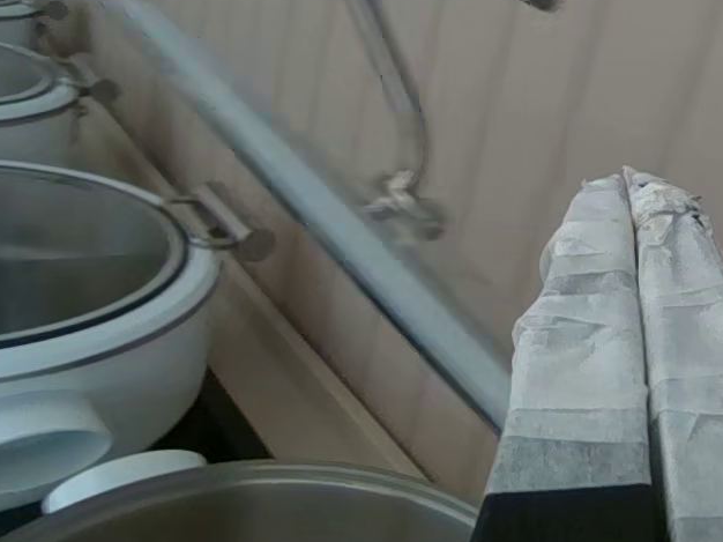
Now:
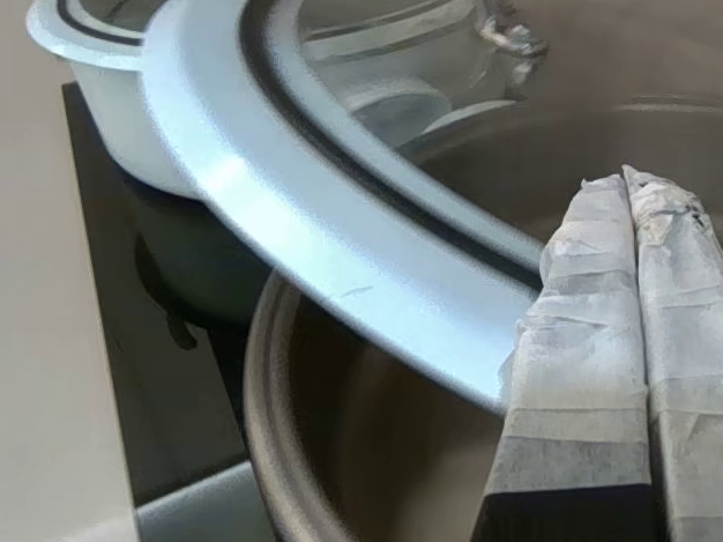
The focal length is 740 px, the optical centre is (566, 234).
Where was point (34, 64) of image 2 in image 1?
out of view
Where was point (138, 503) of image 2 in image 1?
out of view
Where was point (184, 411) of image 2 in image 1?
out of view
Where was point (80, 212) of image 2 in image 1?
out of view
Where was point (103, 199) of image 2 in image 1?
out of view
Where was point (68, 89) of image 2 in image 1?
out of view
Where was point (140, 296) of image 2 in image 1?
out of view
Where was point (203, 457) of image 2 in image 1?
out of view
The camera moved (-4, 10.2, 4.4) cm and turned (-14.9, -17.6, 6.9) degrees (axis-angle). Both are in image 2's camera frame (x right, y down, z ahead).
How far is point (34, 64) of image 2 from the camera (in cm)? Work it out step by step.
Match in image 1: out of view, so can't triangulate
Depth ~ 72.3 cm
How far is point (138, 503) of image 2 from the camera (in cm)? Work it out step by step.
Match in image 1: out of view, so can't triangulate
Depth ~ 32.7 cm
